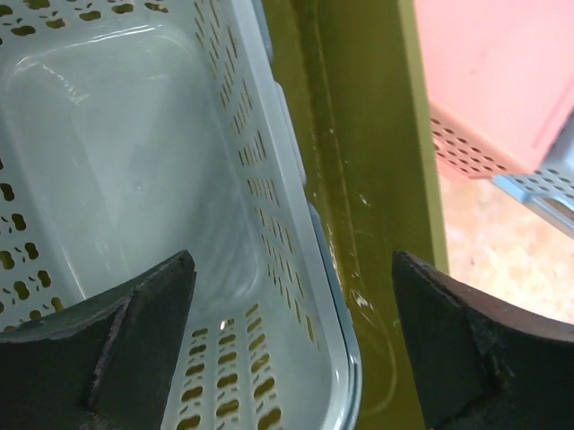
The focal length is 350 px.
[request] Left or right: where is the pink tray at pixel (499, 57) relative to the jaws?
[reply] right
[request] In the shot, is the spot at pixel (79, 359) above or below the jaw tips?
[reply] below
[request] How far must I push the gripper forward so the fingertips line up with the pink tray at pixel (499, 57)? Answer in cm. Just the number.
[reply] 17.3
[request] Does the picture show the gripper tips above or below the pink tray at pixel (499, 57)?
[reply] below
